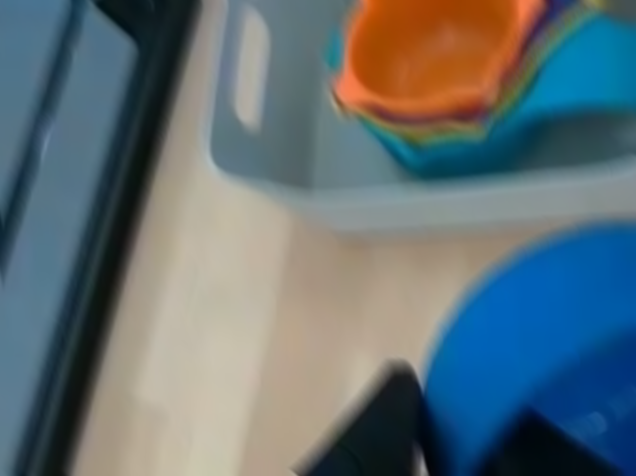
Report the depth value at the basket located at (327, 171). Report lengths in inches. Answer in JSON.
{"result_in": 12}
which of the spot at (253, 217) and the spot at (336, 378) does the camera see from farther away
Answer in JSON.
{"result": "spot at (253, 217)"}
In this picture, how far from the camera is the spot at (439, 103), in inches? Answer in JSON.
{"result_in": 9}
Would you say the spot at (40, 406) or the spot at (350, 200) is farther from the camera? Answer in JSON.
{"result": "spot at (40, 406)"}
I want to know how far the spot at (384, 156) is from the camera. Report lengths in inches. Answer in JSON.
{"result_in": 12}
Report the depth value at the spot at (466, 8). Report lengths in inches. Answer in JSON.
{"result_in": 10}
